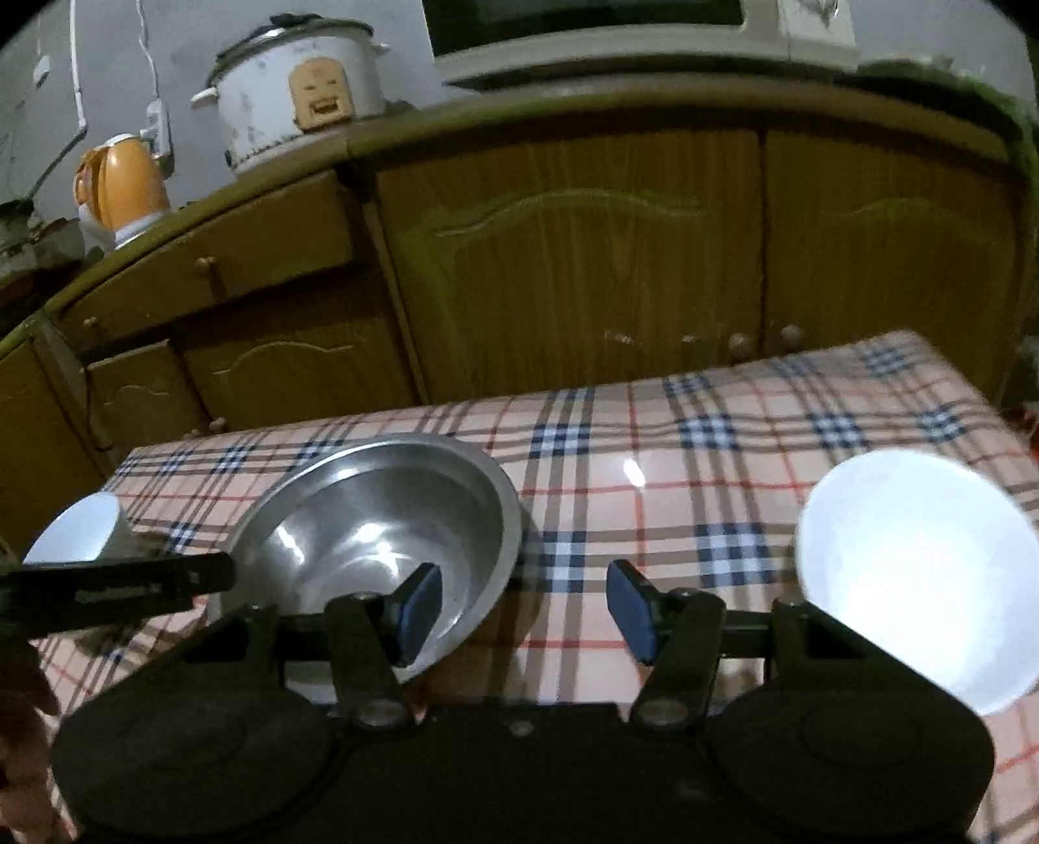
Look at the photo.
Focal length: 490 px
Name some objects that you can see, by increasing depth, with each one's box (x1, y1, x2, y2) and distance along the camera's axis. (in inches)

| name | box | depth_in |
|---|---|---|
| stainless steel bowl | [210, 434, 521, 700] | 10.7 |
| wooden cabinet | [58, 171, 355, 351] | 16.6 |
| wooden cabinet | [378, 129, 762, 402] | 17.2 |
| wooden cabinet | [178, 267, 418, 430] | 20.9 |
| wooden cabinet | [88, 340, 211, 462] | 24.7 |

